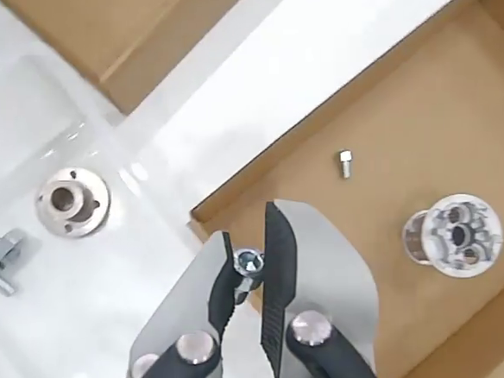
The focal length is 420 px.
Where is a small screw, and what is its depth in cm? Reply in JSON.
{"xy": [248, 261], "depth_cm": 12.0}
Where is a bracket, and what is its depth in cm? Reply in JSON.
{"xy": [3, 261], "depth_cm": 32.6}
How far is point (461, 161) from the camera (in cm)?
34.5
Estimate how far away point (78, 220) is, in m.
0.324
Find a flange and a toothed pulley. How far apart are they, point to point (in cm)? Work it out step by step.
Flange: at (71, 202), depth ≈ 32.6 cm
Toothed pulley: at (454, 234), depth ≈ 29.0 cm
Gap in the image plane ≈ 28.6 cm
Depth gap = 32.6 - 29.0 = 3.6 cm
Total distance = √(gap in the image plane² + depth gap²) = √(28.6² + 3.6²) = 28.8 cm
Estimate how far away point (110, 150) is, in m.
0.333
